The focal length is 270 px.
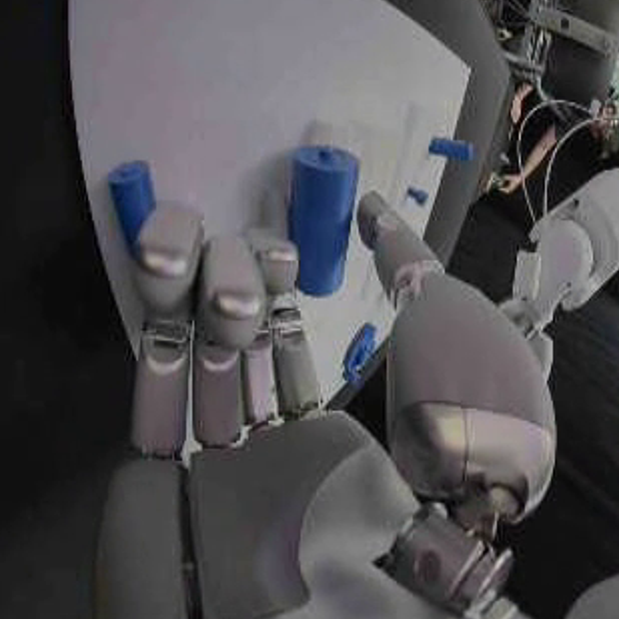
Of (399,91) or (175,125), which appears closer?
(175,125)

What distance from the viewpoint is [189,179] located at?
0.100 m

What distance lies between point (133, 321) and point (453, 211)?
0.542m

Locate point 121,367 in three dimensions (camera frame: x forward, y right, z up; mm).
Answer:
(116, -93, -26)

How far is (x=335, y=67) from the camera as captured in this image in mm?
122

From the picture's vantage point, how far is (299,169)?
124 mm

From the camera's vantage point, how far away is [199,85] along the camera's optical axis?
83 mm

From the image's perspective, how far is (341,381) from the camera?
39.4cm

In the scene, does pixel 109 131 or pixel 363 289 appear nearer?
pixel 109 131

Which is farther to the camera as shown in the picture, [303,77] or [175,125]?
[303,77]

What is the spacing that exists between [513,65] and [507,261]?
1388mm

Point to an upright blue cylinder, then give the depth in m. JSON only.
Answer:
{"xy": [321, 219], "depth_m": 0.132}

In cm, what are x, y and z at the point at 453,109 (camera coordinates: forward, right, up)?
(25.8, 17.6, 19.1)

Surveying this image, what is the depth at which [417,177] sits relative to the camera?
25.6cm

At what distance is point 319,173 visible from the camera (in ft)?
0.391

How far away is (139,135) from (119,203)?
0.076 feet

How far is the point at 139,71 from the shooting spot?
0.066 m

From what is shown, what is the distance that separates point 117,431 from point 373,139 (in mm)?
231
